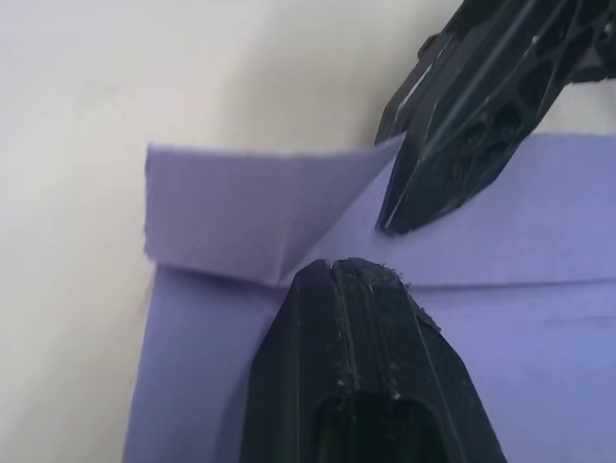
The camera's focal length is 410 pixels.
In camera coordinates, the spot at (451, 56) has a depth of 4 in.
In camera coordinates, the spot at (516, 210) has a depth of 5 in.
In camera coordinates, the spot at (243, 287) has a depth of 3 in.
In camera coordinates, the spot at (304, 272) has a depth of 3 in.
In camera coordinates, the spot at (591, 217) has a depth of 5 in.
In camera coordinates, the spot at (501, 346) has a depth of 4 in.
